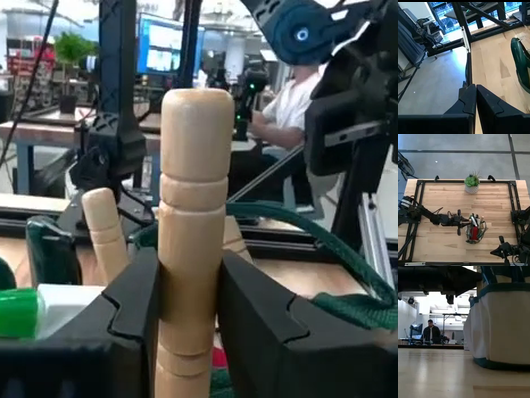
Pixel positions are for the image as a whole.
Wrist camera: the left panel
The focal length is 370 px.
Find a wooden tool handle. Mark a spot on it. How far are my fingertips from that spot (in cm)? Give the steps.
Where the fingertips would meet: at (190, 273), depth: about 11.0 cm
Wooden tool handle: at (190, 227), depth: about 9.1 cm
Ahead = object depth - fingertip depth = 9.1 - 11.0 = -1.9 cm
Right of the fingertips: about -0.2 cm
Down from the fingertips: about -1.4 cm
Distance = sqrt(ahead^2 + right^2 + down^2) = sqrt((-1.9)^2 + (-0.2)^2 + (-1.4)^2) = 2.4 cm
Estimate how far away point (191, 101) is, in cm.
8.3
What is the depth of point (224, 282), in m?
0.094
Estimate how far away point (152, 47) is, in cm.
276.1
